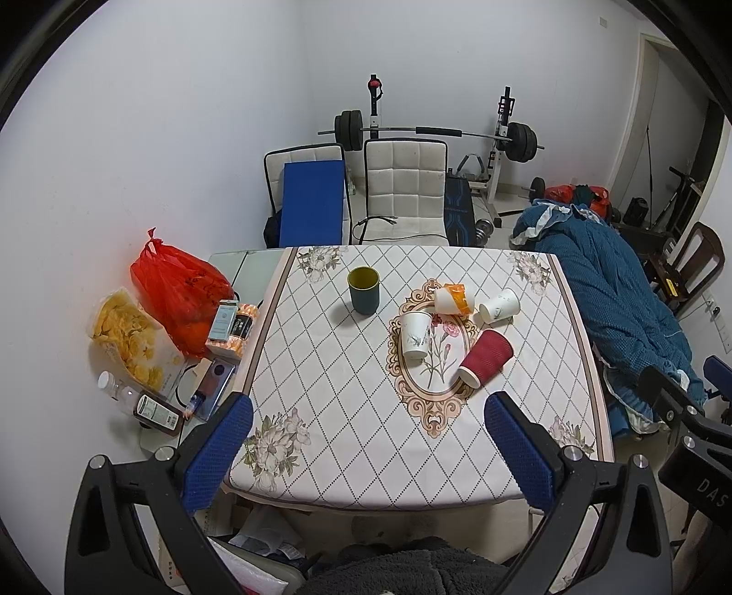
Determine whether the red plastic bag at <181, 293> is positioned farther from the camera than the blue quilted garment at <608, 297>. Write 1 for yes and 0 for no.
0
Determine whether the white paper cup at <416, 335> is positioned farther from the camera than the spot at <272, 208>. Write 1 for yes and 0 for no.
0
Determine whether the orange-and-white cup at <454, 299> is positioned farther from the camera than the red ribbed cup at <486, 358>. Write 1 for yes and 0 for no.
1
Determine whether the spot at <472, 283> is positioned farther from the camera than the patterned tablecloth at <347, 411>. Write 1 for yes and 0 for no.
1
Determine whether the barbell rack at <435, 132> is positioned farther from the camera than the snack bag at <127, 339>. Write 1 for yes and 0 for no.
1
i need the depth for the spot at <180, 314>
About 565 millimeters.
